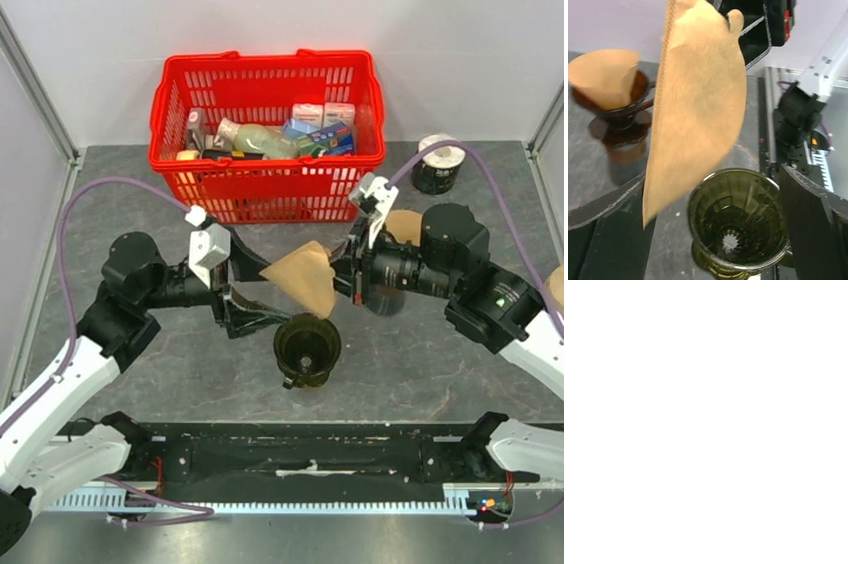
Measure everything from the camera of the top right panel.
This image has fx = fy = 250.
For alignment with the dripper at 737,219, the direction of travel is right.
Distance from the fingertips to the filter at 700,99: 4.4 cm.
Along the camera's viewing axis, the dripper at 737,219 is 30.7 cm out.
